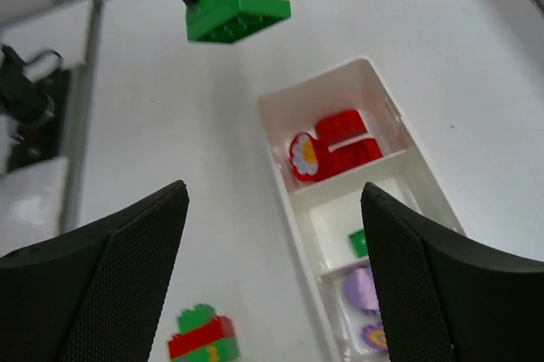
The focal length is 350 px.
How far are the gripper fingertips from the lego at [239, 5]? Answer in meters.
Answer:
0.091
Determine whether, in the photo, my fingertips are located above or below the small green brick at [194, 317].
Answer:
above
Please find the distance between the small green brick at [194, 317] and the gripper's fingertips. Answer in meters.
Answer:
0.296
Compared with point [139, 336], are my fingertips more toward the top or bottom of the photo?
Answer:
top
